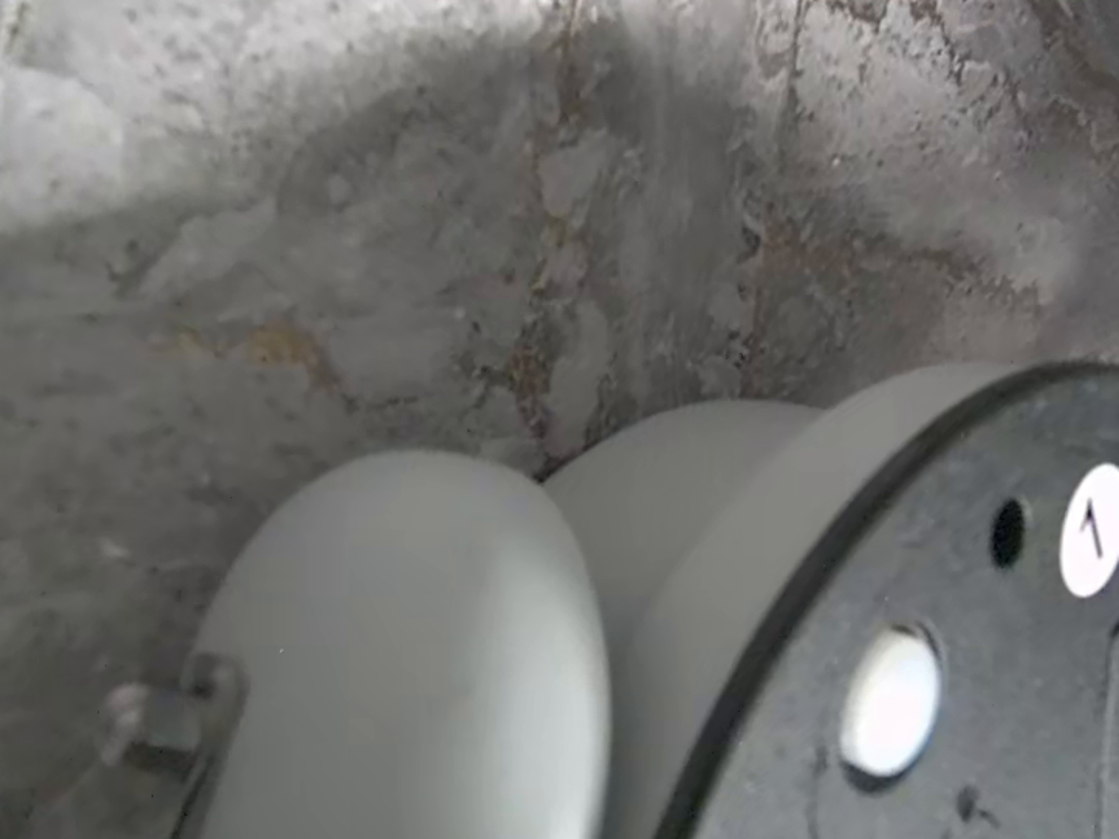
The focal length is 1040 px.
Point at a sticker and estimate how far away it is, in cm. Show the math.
Pixel: (1095, 528)
Opposite edges: (1073, 595), (1116, 466)
Size in the image = √((1116 − 1073)² + (595 − 466)²) = 136 px
Actual size ≈ 1.3 cm
Depth = focal length × actual size / size in the image = 1040 × 1.3 / 136 = 9.9 cm
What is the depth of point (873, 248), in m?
0.143
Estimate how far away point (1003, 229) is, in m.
0.161
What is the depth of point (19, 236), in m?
0.081
